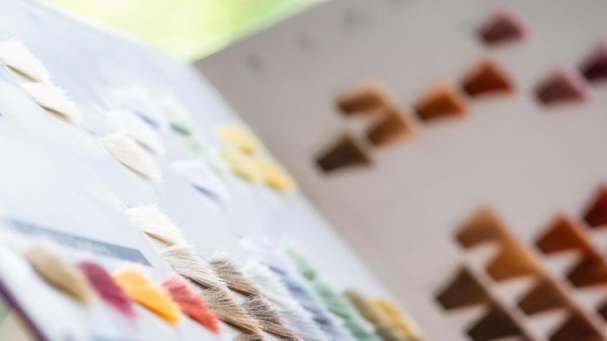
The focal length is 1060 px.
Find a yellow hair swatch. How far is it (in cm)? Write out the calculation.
Position in the image: (148, 292)
Edge pixels: (120, 269), (181, 320)
Size in pixels = √((181 − 120)² + (320 − 269)²) = 80 px
True size ≈ 3.1 cm
Distance from the camera = focal length × true size / size in pixels = 1060 × 3.1 / 80 = 41.1 cm
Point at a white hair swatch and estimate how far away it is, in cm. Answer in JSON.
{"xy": [20, 60], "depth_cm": 47.3}
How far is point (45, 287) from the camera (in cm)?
36.5
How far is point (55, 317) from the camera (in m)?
0.360
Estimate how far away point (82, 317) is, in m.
0.369
